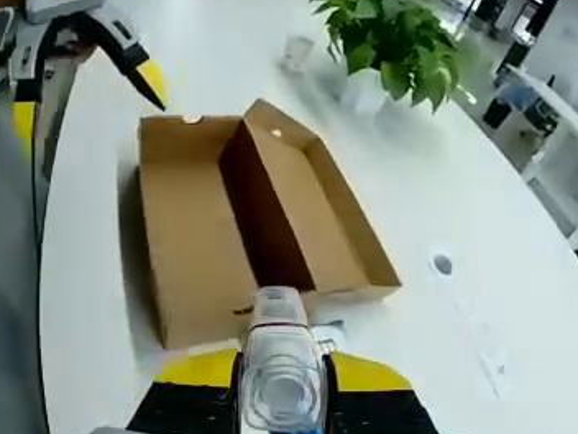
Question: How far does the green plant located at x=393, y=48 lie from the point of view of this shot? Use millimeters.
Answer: The green plant located at x=393, y=48 sits about 630 millimeters away.

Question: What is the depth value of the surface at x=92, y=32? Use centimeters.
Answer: It's about 24.8 centimeters away.

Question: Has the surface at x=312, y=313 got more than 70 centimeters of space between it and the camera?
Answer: no

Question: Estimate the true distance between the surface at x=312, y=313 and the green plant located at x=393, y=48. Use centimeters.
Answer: Estimated: 53.9 centimeters.

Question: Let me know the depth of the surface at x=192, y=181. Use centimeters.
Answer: 50.1 centimeters or so.

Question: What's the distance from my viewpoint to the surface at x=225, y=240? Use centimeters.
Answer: That's 45.3 centimeters.

